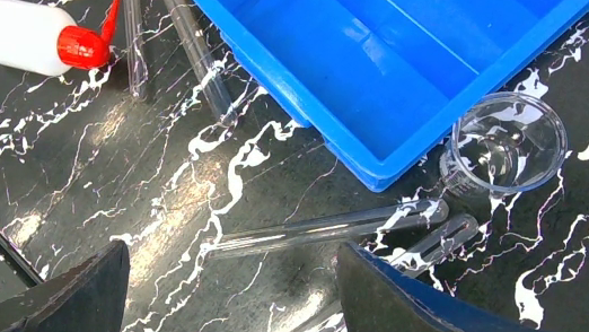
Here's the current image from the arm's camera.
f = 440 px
### Judged from the camera's view, is the sentence 'the test tube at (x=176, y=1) is not on the gripper's left' false or true?
false

### To tow the test tube further from the centre of the photo, which side of it should the rope be tied to, left or right?
left

